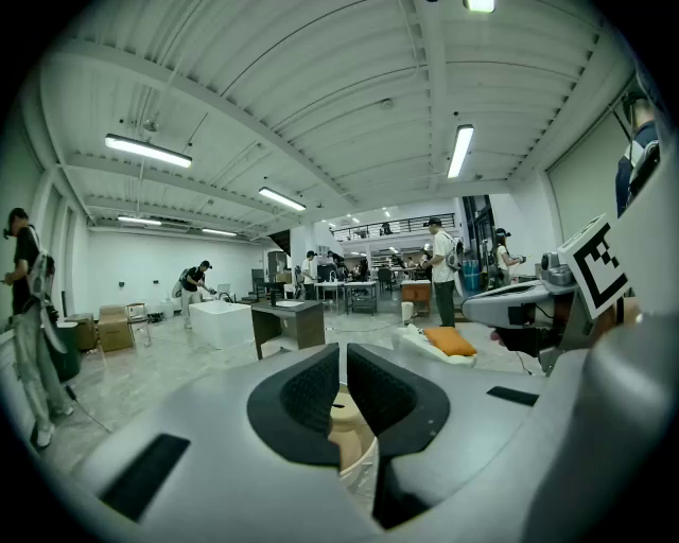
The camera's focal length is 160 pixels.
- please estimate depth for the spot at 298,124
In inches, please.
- About 59.9 in from the camera.
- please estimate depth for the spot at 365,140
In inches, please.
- About 74.8 in from the camera.
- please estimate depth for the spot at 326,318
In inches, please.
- About 145.2 in from the camera.
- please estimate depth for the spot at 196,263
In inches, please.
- About 154.5 in from the camera.
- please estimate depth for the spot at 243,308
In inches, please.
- About 94.4 in from the camera.
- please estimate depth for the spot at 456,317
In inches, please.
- About 106.0 in from the camera.
